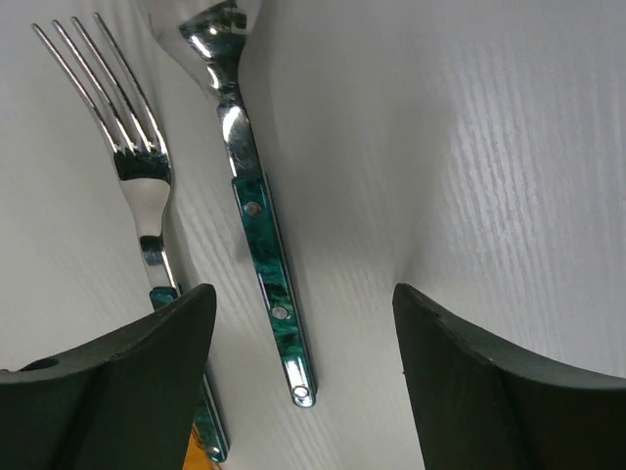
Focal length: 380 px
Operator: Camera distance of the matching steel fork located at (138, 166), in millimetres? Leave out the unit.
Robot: 141
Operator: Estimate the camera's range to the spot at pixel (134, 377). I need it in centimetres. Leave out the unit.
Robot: 7.9
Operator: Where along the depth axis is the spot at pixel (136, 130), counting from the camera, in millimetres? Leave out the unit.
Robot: 136
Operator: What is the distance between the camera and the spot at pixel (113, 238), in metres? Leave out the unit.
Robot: 0.162
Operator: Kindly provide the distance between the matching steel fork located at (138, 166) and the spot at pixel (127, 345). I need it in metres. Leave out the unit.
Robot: 0.078
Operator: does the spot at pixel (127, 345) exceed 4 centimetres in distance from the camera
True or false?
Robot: true
